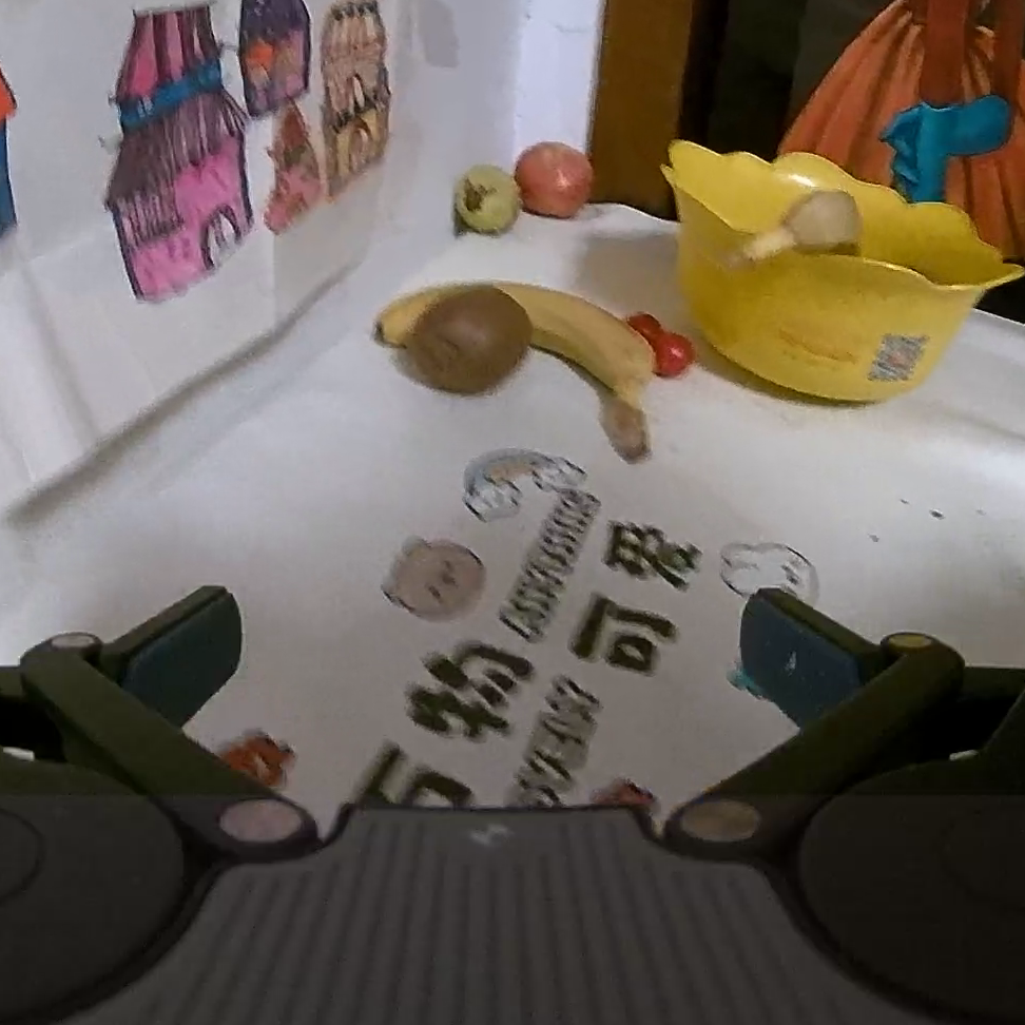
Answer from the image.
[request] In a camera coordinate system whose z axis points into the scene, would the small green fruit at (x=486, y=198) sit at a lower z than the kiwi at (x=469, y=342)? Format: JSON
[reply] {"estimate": "no"}
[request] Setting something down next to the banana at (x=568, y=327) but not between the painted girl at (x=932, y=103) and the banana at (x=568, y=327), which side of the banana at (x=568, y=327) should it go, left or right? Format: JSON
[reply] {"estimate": "left"}
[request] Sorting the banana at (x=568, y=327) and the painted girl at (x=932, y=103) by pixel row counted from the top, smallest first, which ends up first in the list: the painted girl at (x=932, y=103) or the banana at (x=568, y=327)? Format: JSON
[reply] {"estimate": "the painted girl"}
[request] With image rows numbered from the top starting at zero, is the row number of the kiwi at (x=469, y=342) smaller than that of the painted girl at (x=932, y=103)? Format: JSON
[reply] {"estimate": "no"}
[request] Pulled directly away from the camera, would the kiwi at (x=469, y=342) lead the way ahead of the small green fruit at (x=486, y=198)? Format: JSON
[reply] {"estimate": "no"}
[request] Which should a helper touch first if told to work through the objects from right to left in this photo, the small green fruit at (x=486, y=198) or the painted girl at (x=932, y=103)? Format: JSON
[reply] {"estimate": "the painted girl"}
